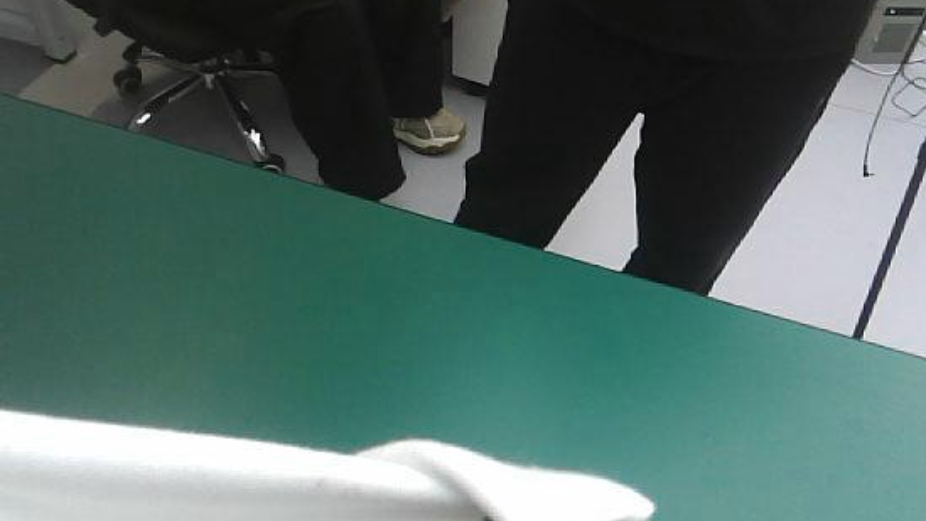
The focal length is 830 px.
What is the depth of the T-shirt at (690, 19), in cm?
79.4
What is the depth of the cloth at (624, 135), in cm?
99.9
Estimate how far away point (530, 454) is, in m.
0.594
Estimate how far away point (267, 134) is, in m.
2.066
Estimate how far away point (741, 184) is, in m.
0.994
